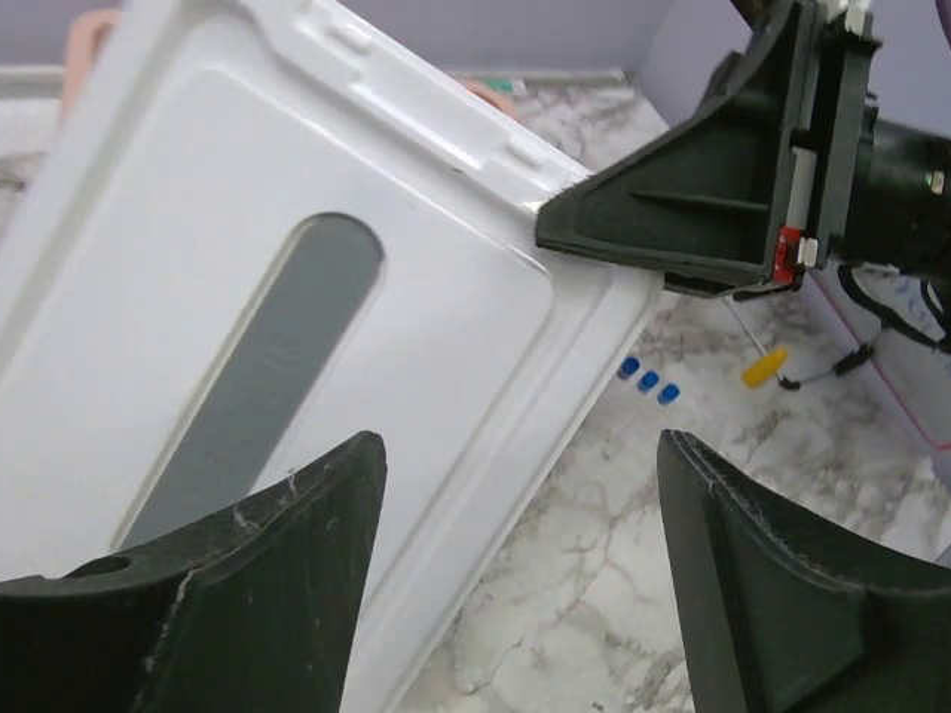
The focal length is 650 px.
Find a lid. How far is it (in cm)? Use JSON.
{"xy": [272, 285], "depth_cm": 23.6}
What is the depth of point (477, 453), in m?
0.25
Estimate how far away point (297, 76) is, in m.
0.23
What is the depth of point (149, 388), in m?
0.24
